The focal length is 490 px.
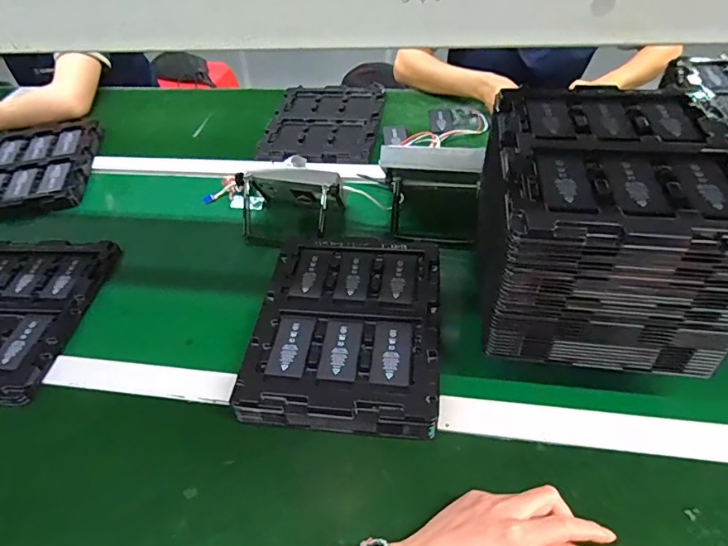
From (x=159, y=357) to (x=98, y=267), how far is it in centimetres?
21.8

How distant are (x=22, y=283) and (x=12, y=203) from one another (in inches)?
9.71

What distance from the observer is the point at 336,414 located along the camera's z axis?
0.505 metres

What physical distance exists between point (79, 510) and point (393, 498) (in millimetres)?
309

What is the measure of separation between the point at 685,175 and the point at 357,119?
2.160 feet

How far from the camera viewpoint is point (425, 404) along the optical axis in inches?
19.59

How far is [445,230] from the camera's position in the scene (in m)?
0.807

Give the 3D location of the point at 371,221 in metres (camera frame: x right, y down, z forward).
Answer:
(0.012, -0.083, 0.780)

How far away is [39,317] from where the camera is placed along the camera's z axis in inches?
25.17

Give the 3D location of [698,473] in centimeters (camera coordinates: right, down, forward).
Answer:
(32.5, 19.5, 48.2)

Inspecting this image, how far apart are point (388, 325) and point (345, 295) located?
0.074 m

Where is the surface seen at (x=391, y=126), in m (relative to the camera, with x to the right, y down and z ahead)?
(0.054, -0.289, 0.961)

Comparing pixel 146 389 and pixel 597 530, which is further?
pixel 146 389

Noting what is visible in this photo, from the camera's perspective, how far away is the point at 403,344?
0.561 meters

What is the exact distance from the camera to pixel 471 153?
69.2 centimetres

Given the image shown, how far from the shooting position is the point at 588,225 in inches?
15.75

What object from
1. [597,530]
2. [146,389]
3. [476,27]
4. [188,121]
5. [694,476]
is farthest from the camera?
[188,121]

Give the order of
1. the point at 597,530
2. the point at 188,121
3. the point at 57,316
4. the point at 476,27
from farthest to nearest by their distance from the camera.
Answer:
1. the point at 188,121
2. the point at 57,316
3. the point at 597,530
4. the point at 476,27

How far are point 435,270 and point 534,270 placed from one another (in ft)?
0.753

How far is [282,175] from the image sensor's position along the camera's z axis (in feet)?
2.432

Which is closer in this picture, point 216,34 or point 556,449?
point 216,34

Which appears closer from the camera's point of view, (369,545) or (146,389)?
(369,545)

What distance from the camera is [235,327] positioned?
0.632 m
